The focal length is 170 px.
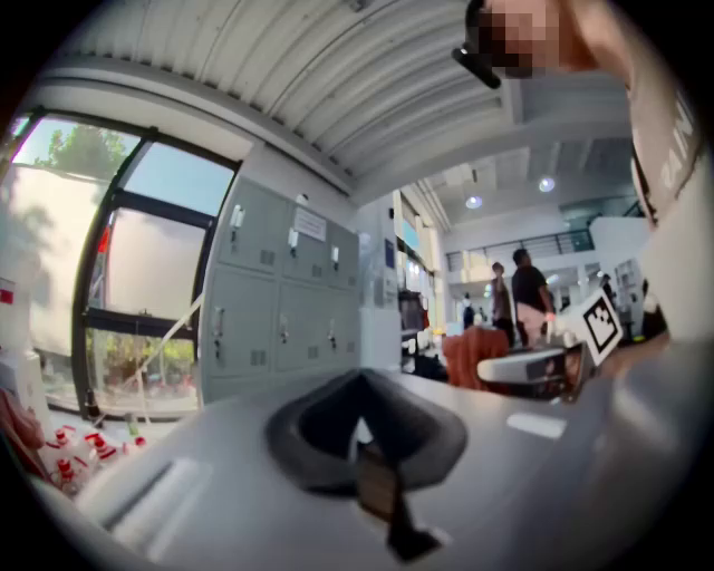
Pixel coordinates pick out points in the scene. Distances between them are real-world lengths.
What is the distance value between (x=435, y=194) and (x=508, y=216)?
2.897 metres

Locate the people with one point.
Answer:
[531,293]

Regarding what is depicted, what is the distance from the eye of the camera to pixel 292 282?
0.815 m

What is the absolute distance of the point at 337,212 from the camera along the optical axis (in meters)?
1.840

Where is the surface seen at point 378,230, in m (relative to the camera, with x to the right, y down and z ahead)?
(0.313, -0.849, 2.532)

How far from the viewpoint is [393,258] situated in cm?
277.3

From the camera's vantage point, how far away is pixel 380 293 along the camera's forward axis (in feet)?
5.386

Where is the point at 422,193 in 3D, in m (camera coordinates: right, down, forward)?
(1.982, -2.854, 4.689)

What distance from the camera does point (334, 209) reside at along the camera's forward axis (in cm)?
180.5

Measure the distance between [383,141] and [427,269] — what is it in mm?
4223

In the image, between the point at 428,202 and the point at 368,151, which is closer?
the point at 368,151

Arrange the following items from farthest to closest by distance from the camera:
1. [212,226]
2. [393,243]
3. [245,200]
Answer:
[393,243]
[212,226]
[245,200]

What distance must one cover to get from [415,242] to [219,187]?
15.372 ft

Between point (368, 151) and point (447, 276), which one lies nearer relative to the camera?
point (368, 151)

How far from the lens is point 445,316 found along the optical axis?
16.686 feet

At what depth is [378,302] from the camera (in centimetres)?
158.6

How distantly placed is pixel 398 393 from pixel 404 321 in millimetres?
2648

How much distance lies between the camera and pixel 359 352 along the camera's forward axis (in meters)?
1.131
